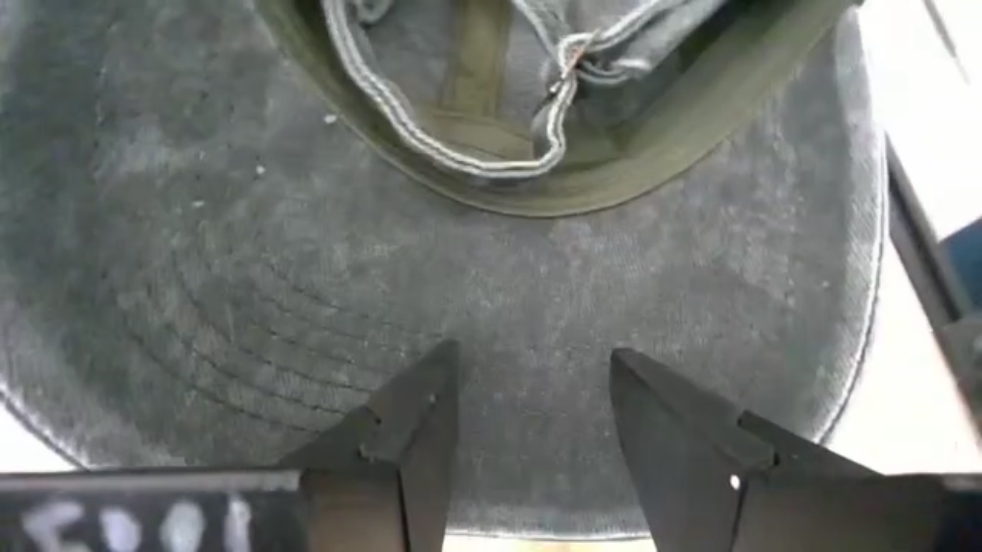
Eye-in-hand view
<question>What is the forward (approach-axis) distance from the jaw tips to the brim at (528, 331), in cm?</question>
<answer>roughly 0.8 centimeters</answer>
